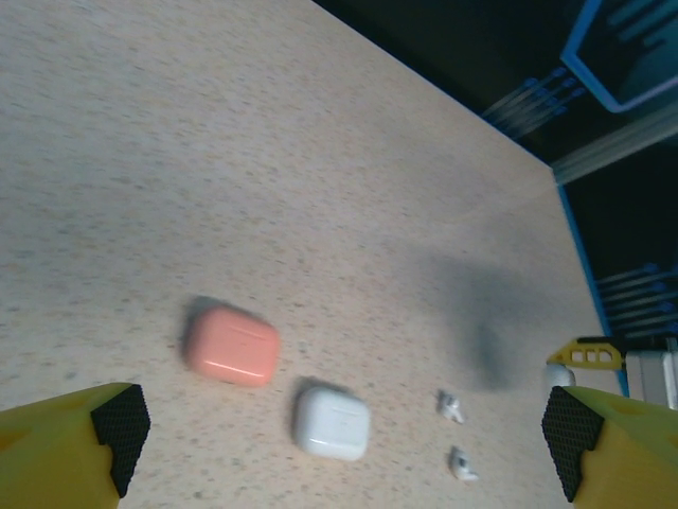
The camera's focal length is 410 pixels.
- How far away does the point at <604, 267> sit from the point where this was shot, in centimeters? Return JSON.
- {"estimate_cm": 80.4}
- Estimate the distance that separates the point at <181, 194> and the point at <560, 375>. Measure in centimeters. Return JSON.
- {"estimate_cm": 34.0}
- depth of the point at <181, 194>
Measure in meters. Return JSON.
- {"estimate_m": 0.295}
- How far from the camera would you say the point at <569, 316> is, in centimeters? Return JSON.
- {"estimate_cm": 65.3}
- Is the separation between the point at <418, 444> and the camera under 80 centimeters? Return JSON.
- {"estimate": true}
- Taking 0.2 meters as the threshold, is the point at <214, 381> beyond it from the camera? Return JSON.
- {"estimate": true}
